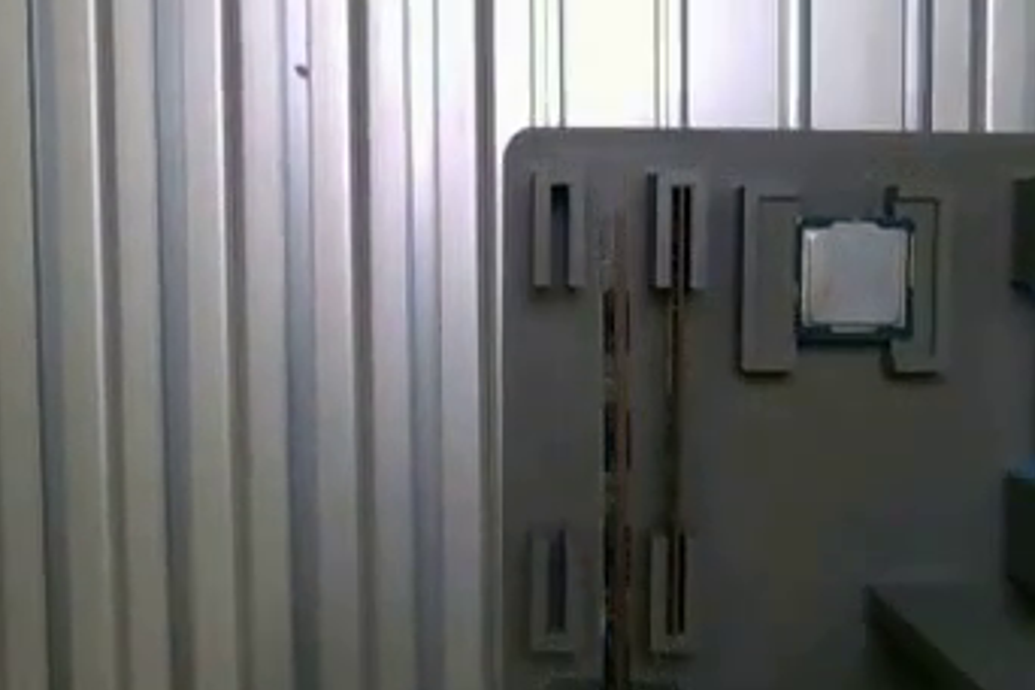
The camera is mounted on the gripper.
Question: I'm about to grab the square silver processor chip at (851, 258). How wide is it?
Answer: 3.3 centimeters

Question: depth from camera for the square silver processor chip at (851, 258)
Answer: 36.1 centimeters

